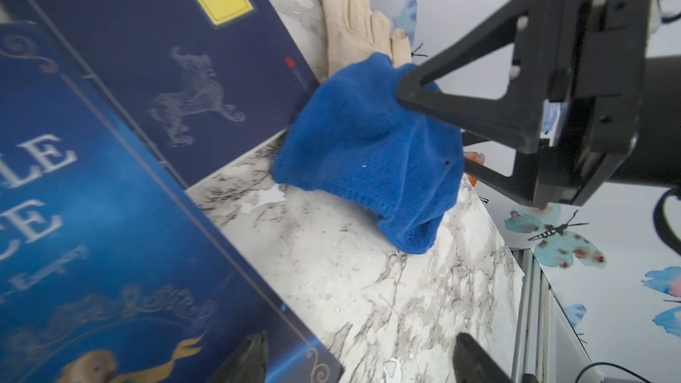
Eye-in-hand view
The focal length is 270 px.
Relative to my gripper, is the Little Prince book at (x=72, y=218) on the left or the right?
Left
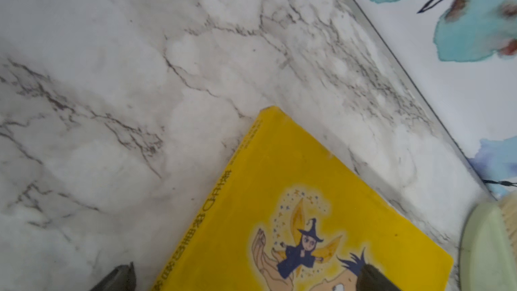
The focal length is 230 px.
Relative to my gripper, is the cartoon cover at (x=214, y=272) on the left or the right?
Left
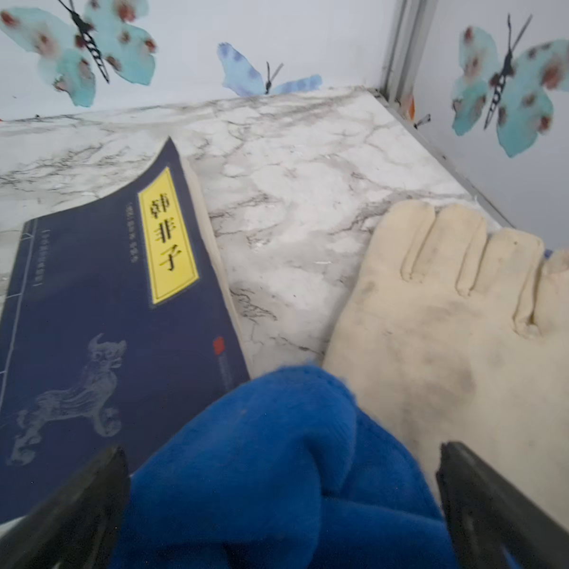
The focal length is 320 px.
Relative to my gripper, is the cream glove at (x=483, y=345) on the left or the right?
Right
